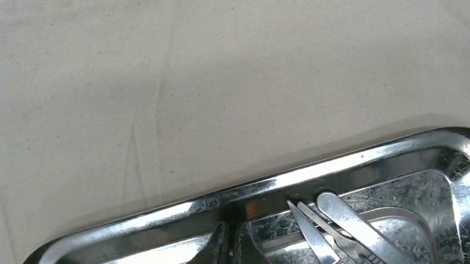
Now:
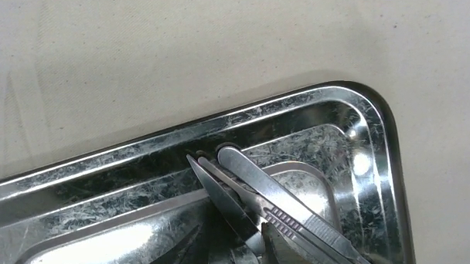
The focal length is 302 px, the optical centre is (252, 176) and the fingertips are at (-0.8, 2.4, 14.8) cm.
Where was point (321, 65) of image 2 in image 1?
[428, 109]
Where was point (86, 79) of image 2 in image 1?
[197, 128]
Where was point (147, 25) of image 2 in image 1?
[256, 76]
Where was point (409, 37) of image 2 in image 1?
out of view
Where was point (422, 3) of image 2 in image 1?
out of view
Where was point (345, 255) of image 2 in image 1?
out of view
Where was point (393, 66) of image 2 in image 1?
out of view
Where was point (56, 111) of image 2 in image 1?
[168, 156]
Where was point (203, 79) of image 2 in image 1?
[306, 126]
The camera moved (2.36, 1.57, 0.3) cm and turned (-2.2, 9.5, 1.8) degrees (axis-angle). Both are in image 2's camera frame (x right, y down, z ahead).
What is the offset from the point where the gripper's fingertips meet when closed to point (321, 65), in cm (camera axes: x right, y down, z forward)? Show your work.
Match in image 1: (428, 109)
Lens distortion: small
Without the rotation = (428, 109) rotated by (2.2, -9.5, -1.8) degrees = (365, 98)
Parallax in x = 365 − 321 = 44 px
Pixels from centre = 365 − 252 = 113 px
Depth = (focal length × move right − pixels from centre × move ahead) ÷ parallax = (302 × 2.36 − 113 × 0.3) ÷ 44 = (712.72 − 33.9) ÷ 44 = 678.82 ÷ 44 = 15.4 cm
Right of the camera = (x − centre x) × depth ÷ focal length = (321 − 252) × 15.4 ÷ 302 = 3.5 cm
Down from the camera = (y − centre y) × depth ÷ focal length = (65 − 176) × 15.4 ÷ 302 = -5.7 cm
Offset = (right, down, depth) − fingertips = (3.5, -5.7, 15.4) − (-0.8, 2.4, 14.8) = (4.3, -8.1, 0.6) cm
Between the fingers? no
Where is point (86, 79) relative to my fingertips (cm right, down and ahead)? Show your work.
Match in image 1: (197, 128)
Lens distortion: small
Without the rotation = (197, 128) rotated by (2.2, -9.5, -1.8) degrees = (141, 116)
Parallax in x = 141 − 86 = 55 px
Pixels from centre = 141 − 252 = -111 px
Depth = (focal length × move right − pixels from centre × move ahead) ÷ parallax = (302 × 2.36 − (-111) × 0.3) ÷ 55 = (712.72 − (-33.3)) ÷ 55 = 746.02 ÷ 55 = 13.6 cm
Right of the camera = (x − centre x) × depth ÷ focal length = (86 − 252) × 13.6 ÷ 302 = -7.5 cm
Down from the camera = (y − centre y) × depth ÷ focal length = (79 − 176) × 13.6 ÷ 302 = -4.4 cm
Offset = (right, down, depth) − fingertips = (-7.5, -4.4, 13.6) − (-0.8, 2.4, 14.8) = (-6.7, -6.8, -1.2) cm
Between the fingers? no
